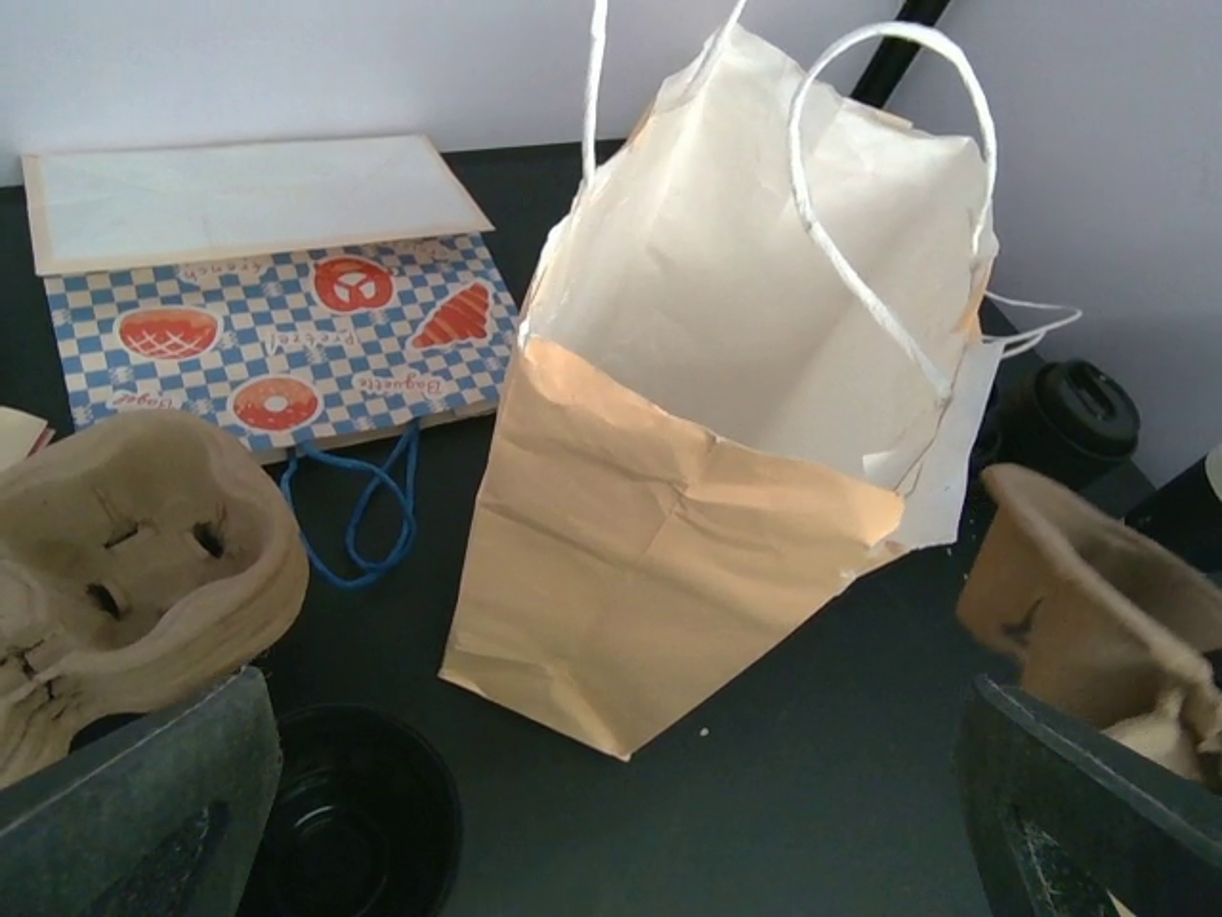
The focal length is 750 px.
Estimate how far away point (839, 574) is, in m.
0.207
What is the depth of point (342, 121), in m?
0.577
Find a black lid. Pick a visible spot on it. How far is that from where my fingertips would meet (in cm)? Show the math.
Where the fingertips would meet: pixel (618, 722), depth ≈ 9.6 cm
Black lid: pixel (1093, 411), depth ≈ 52.4 cm
Forward = object depth - fingertip depth = 52.4 - 9.6 = 42.8 cm
Right of the fingertips ≈ 33.8 cm
Down from the fingertips ≈ -7.0 cm
Total distance = √(forward² + right² + down²) = √(42.8² + 33.8² + (-7.0)²) = 55.0 cm
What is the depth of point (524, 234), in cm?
59.8
